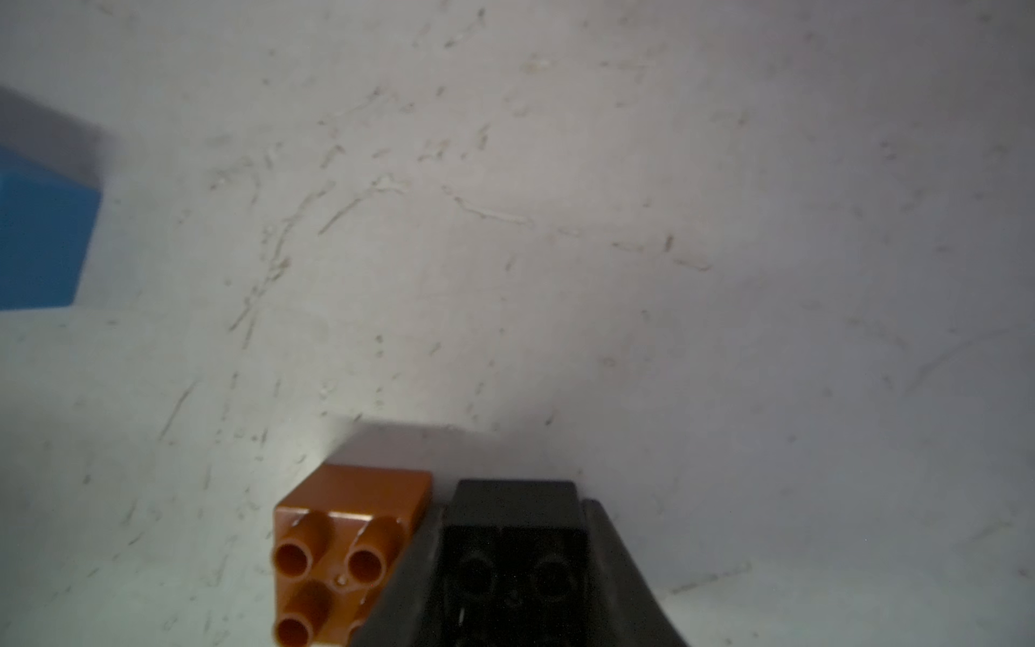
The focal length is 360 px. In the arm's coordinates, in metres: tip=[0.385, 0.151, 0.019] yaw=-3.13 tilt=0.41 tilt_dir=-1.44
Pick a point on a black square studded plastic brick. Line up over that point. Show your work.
Black square studded plastic brick: at (515, 532)
Where the gripper would land: (513, 523)
Gap right in the picture ≈ 0.001 m
Gap up in the picture ≈ 0.008 m, after correcting for the viewing angle (in raw pixels, the point is below the landing spot)
Picture right, in the arm's axes = (cos(yaw), sin(yaw)) = (cos(-3.13), sin(-3.13)) = (-1.000, -0.012)
Picture up, in the arm's axes = (-sin(yaw), cos(yaw)) = (0.012, -1.000)
Move = gap right × picture right + gap up × picture up = 0.001 × (-1.000, -0.012) + 0.008 × (0.012, -1.000) = (-0.001, -0.008) m
Goal = tip + move = (0.385, 0.151) + (-0.001, -0.008) = (0.384, 0.143) m
Distance to move = √((-0.001)² + (-0.008)²) = 0.008 m
Lined up before the move (within 0.02 m)? 0.008 < 0.02, so yes
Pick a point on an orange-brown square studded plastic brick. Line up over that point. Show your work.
Orange-brown square studded plastic brick: at (349, 521)
Where the gripper would land: (513, 523)
Gap right in the picture ≈ -0.037 m
Gap up in the picture ≈ 0.007 m
Picture right, in the arm's axes = (cos(yaw), sin(yaw)) = (cos(-3.13), sin(-3.13)) = (-1.000, -0.012)
Picture up, in the arm's axes = (-sin(yaw), cos(yaw)) = (0.012, -1.000)
Move = gap right × picture right + gap up × picture up = -0.037 × (-1.000, -0.012) + 0.007 × (0.012, -1.000) = (0.037, -0.007) m
Goal = tip + move = (0.385, 0.151) + (0.037, -0.007) = (0.422, 0.144) m
Distance to move = √(0.037² + (-0.007)²) = 0.038 m
Lined up before the move (within 0.02 m)? 0.038 ≥ 0.02, so no
